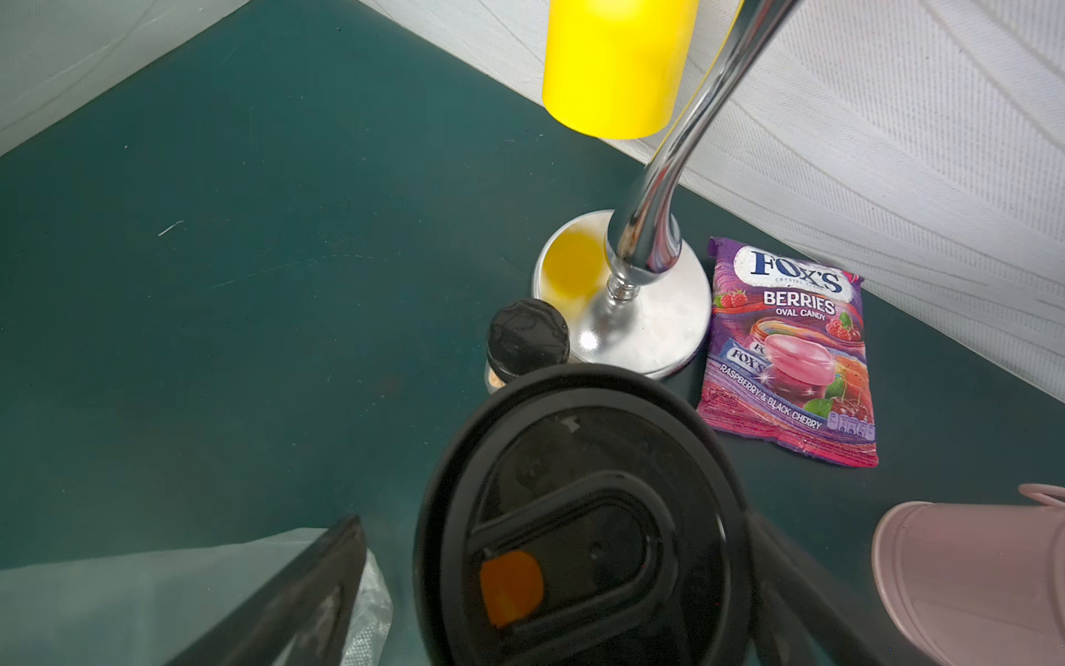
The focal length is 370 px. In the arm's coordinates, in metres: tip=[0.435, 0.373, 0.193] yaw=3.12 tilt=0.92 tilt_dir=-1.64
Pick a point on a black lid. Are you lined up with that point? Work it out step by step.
Black lid: pixel (527, 329)
Where the gripper would land if lowered straight down: (527, 528)
Error right in the image ~ -0.005 m
Error up in the image ~ 0.087 m
Image right, in the arm's axes = (cos(yaw), sin(yaw)) = (cos(3.12), sin(3.12)) = (-1.000, 0.022)
Image up, in the arm's axes = (-sin(yaw), cos(yaw)) = (-0.022, -1.000)
Move = error right * image right + error up * image up = -0.005 * (-1.000, 0.022) + 0.087 * (-0.022, -1.000) = (0.003, -0.087) m
New position = tip + move = (0.435, 0.373) + (0.003, -0.087) = (0.438, 0.286) m
Distance to move = sqrt(0.003**2 + (-0.087)**2) = 0.087 m
Lined up (within 0.02 m)? 0.087 >= 0.02, so no
